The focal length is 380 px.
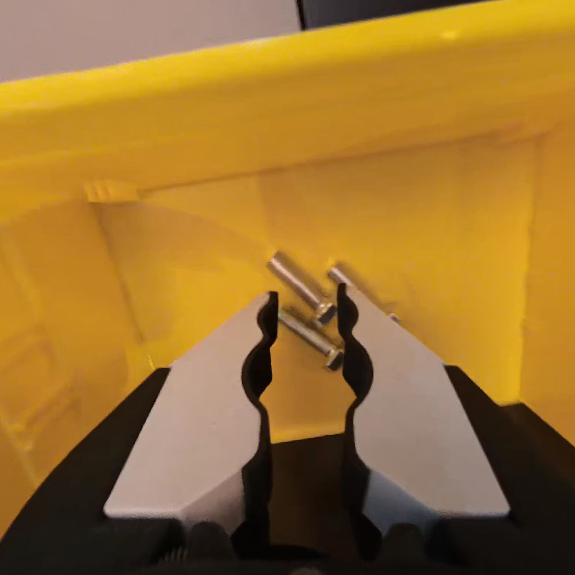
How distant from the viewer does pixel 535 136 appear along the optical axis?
0.508 ft

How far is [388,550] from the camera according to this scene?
0.168 ft

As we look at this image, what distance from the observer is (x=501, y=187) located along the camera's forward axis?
16.1 cm

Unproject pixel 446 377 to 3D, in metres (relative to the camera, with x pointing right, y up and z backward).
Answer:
(0.039, -0.022, -0.086)

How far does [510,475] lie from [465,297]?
123 millimetres

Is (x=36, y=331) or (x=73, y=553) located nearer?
(x=73, y=553)

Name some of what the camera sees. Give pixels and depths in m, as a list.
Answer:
- yellow bin (297, 97): 0.073 m

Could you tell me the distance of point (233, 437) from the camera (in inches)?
2.87

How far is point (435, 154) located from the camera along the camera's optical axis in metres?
0.158

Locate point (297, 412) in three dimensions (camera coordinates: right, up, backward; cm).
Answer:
(0.6, -6.5, -18.6)

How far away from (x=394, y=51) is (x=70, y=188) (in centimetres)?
11.2

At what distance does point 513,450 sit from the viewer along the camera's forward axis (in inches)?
2.63

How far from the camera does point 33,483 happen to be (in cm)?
10.9

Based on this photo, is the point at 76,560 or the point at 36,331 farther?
the point at 36,331

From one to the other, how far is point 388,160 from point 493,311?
0.086m

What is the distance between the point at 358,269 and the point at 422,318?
4.0cm

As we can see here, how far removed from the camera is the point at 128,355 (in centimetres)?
16.7
